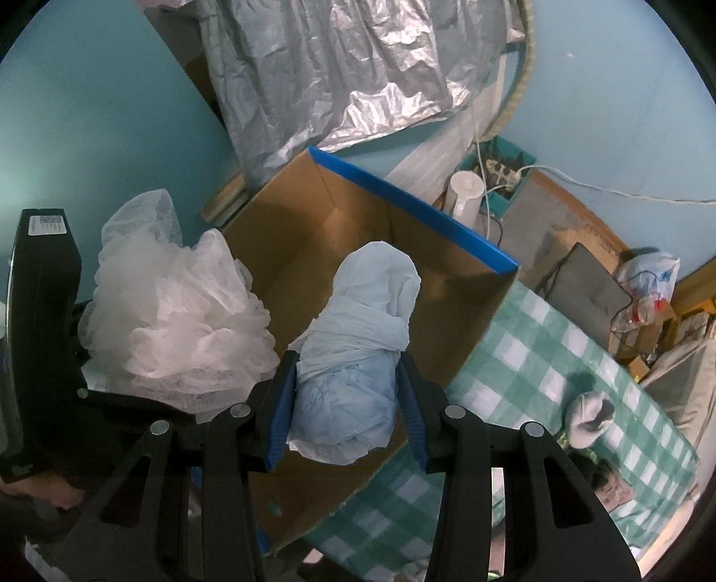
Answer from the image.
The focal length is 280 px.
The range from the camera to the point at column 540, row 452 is 2.0 in.
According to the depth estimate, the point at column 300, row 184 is 10.8 in from the camera.
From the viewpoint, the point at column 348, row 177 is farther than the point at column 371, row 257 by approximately 4.8 in.
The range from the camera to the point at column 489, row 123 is 34.5 in.
